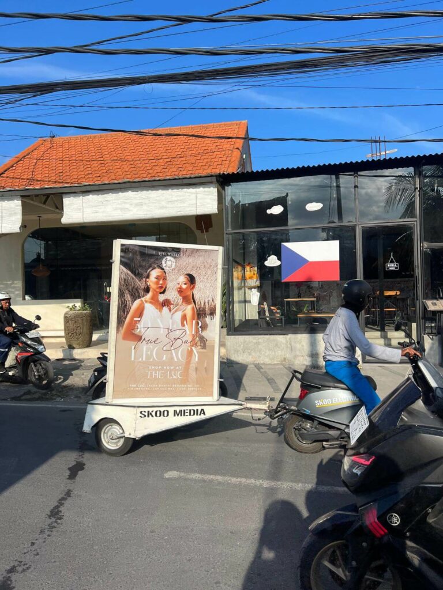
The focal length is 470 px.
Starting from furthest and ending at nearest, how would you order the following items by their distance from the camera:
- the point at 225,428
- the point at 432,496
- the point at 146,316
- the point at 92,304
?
1. the point at 92,304
2. the point at 225,428
3. the point at 146,316
4. the point at 432,496

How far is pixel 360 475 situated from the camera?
231cm

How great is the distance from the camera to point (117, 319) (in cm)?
491

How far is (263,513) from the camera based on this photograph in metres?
3.69

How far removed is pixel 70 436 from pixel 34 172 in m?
9.86

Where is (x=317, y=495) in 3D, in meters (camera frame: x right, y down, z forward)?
(0.81, 1.70, 3.98)

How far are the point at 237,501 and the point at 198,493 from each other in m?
0.38

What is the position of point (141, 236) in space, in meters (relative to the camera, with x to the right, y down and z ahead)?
(-2.54, -1.85, 14.84)

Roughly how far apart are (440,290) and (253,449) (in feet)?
21.7

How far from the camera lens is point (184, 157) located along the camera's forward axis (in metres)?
13.1

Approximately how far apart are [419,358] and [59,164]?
43.0 feet

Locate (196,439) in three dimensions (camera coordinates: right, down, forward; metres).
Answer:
(-0.29, 1.71, 5.55)

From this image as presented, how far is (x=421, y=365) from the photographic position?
266 cm

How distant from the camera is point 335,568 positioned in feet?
7.69

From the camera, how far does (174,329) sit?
5086 millimetres

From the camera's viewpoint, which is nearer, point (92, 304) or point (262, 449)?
point (262, 449)

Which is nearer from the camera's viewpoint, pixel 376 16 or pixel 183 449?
pixel 183 449

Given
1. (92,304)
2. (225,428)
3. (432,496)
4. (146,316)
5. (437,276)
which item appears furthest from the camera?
(92,304)

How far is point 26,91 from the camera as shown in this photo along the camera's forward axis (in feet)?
26.8

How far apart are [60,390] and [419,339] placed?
716 cm

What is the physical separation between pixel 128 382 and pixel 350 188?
7.17m

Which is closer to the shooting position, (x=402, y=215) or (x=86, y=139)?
(x=402, y=215)

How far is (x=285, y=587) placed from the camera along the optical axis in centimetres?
274
